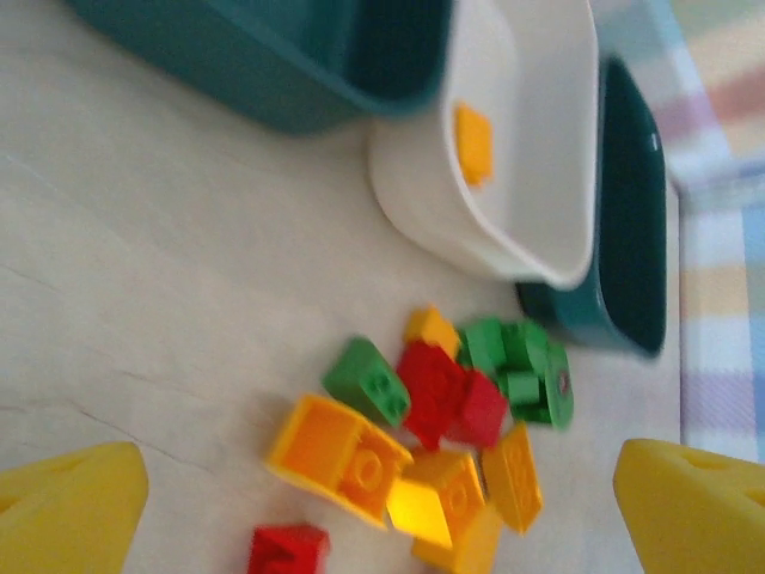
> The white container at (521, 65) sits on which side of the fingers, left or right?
right
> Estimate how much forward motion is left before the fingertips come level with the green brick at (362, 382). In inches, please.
4.0
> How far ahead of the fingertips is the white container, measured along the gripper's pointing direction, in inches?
13.8
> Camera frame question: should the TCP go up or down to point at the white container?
up
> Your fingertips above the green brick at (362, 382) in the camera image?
no
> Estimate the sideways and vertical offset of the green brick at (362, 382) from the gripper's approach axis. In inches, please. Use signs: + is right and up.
[-0.2, -2.2]
